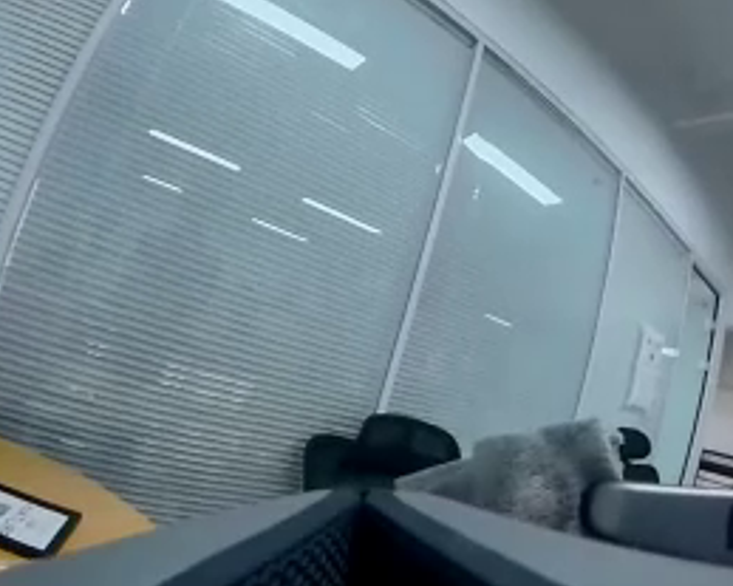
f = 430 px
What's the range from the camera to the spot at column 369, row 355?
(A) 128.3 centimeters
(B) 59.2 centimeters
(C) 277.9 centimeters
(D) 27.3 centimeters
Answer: A
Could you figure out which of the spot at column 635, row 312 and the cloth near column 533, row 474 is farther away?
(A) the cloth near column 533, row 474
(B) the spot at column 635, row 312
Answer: B
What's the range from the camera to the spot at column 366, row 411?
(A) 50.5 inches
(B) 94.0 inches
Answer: A
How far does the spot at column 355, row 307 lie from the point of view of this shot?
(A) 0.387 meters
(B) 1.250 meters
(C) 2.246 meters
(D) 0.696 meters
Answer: B
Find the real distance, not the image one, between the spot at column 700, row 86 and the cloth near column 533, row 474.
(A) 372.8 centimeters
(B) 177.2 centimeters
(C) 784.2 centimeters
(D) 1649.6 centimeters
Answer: A
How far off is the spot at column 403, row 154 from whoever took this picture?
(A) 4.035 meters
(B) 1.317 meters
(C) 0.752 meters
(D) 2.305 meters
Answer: B
